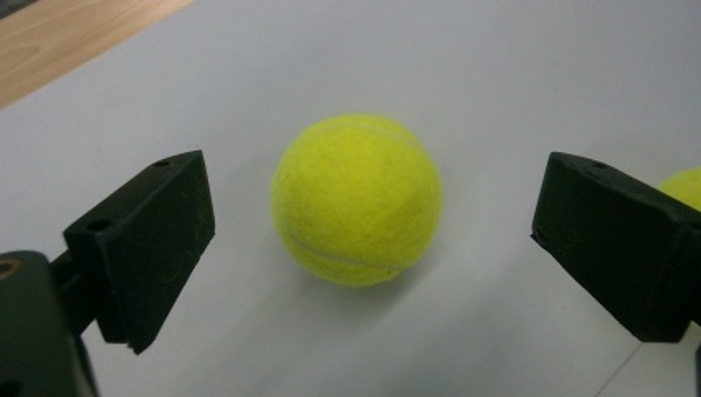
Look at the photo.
Question: The spot at pixel [199, 71] is how far from the camera? Tell me briefly.
Answer: About 20.8 cm.

Question: closest to cam between the spot at pixel [490, 285] and the spot at pixel [402, 52]? Tell me briefly.
Answer: Going with the spot at pixel [490, 285].

Question: Compare the spot at pixel [534, 237] with the spot at pixel [106, 116]: which one is closer to the camera? Tell me briefly.
Answer: The spot at pixel [534, 237], it seems.

Question: Determine the distance from the spot at pixel [275, 217] to the spot at pixel [106, 116]. Tell me briefly.
Answer: Looks like 13.7 cm.

Question: What depth does the camera see the spot at pixel [275, 217] at? Tell me briefly.
Answer: The camera is 13.3 cm from the spot at pixel [275, 217].

Question: How far does the camera sit from the spot at pixel [381, 210]? Tell me briefly.
Answer: Estimated at 11.3 cm.

